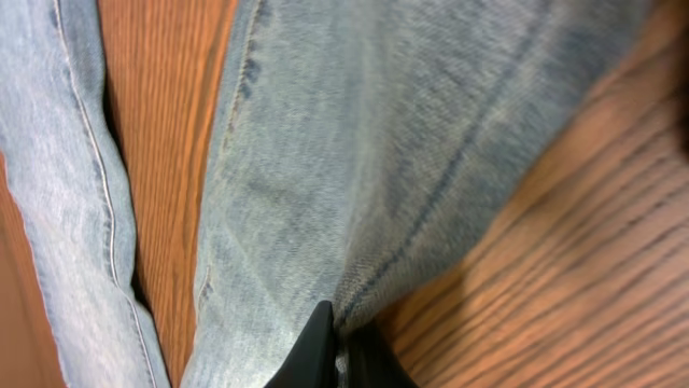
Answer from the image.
lens-to-surface at (83, 86) distance = 21.5 cm
the surface at (365, 147) distance from viewpoint = 13.8 cm
closest to lens, the surface at (207, 107) or the surface at (559, 310) = the surface at (559, 310)
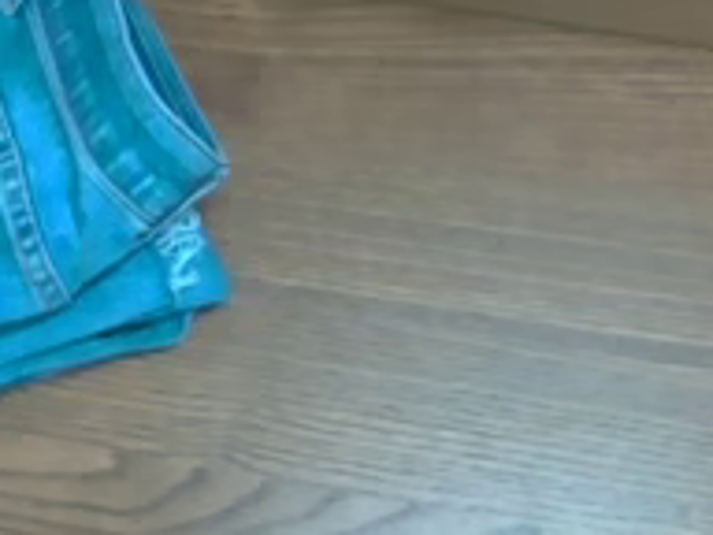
lens-to-surface at (410, 146) distance = 61.2 cm
the surface at (700, 510) distance from viewpoint = 56.2 cm
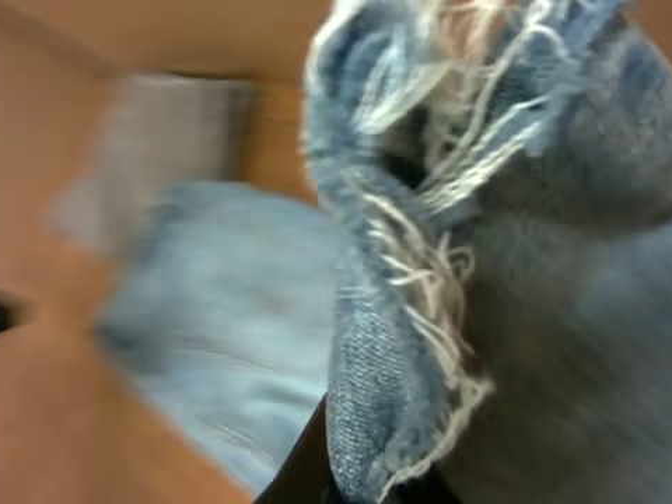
lens-to-surface at (149, 139) distance = 55.8 cm
the surface at (121, 168) distance from viewpoint = 59.2 cm
